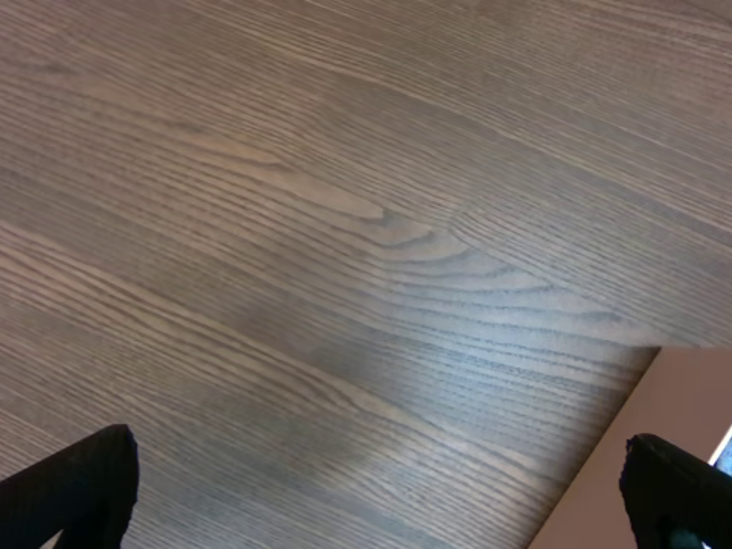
Q: What's the depth to the surface at (x=423, y=371) (mm)?
A: 344 mm
Q: I want to know how far the surface at (x=622, y=221) is from the camera. In mm, please.
A: 358 mm
Q: Which is farther out, the surface at (x=281, y=348) or the surface at (x=84, y=444)?
A: The surface at (x=281, y=348)
Q: So how far is the surface at (x=423, y=371) from the surface at (x=423, y=142) (mm)?
A: 166 mm
